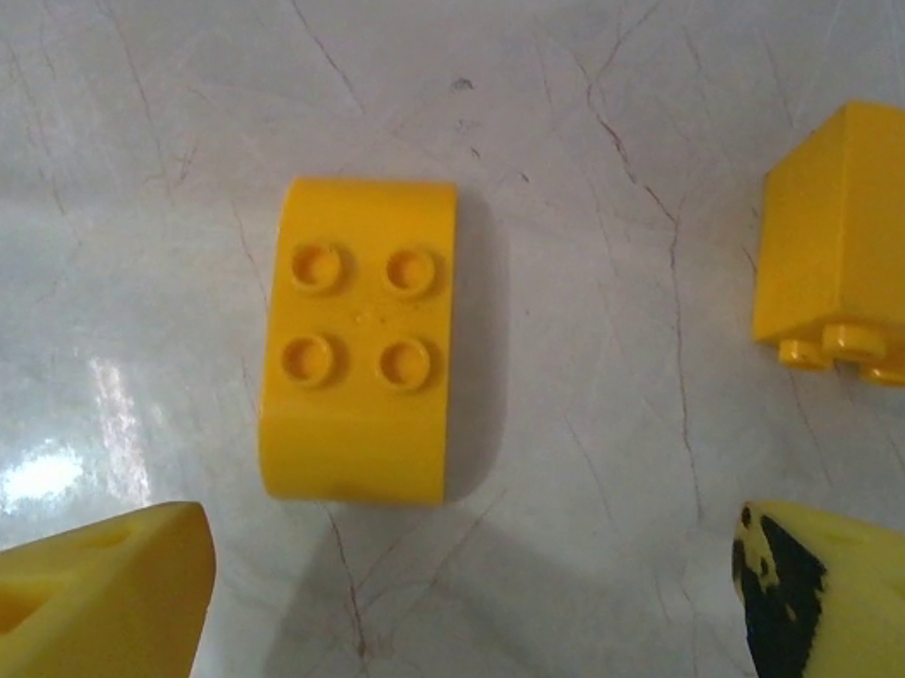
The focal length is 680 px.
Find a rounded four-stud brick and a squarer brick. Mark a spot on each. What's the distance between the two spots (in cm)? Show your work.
Rounded four-stud brick: at (359, 364), depth: about 11.4 cm
Squarer brick: at (892, 237), depth: about 11.0 cm
Gap across the image: about 9.0 cm
Depth gap = 11.4 - 11.0 = 0.4 cm
Distance = sqrt(gap across the image^2 + depth gap^2) = sqrt(9.0^2 + 0.4^2) = 9.0 cm
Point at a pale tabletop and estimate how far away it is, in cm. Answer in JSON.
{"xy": [127, 76], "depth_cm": 14.8}
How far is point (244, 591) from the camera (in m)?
0.123
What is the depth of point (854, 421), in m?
0.133
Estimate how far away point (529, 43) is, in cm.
15.2
